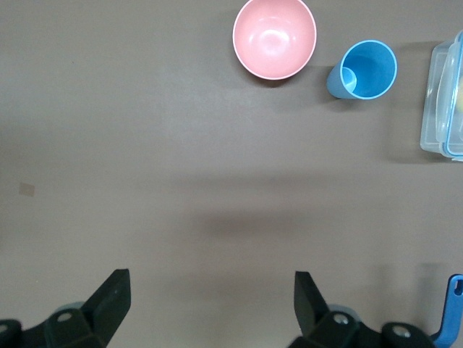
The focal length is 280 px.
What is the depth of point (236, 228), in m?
0.547
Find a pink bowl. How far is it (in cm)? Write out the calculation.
Position in the image: (275, 38)
Opposite edges: (232, 40), (315, 40)
Size in pixels = 315 - 232 = 83 px
Real size ≈ 13.4 cm
Depth = focal length · real size / size in pixels = 280 · 13.4 / 83 = 45.2 cm
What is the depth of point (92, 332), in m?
0.107
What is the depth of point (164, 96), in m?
0.512
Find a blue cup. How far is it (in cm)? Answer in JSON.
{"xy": [366, 71], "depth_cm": 46.3}
